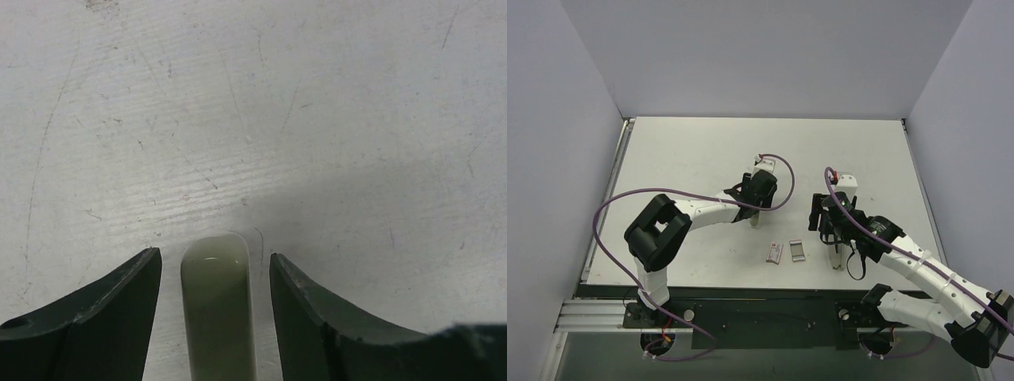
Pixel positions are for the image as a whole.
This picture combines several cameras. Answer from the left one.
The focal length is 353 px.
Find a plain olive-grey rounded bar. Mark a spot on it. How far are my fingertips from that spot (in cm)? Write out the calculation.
Where the fingertips would meet: pixel (213, 259), depth ≈ 14.9 cm
Plain olive-grey rounded bar: pixel (219, 332), depth ≈ 13.8 cm
Ahead = object depth - fingertip depth = 13.8 - 14.9 = -1.1 cm
Right of the fingertips ≈ 0.3 cm
Down from the fingertips ≈ 2.8 cm
Total distance = sqrt(ahead^2 + right^2 + down^2) = sqrt((-1.1)^2 + 0.3^2 + 2.8^2) = 3.0 cm
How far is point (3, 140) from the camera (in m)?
0.195
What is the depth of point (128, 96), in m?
0.190
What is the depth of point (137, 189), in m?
0.191
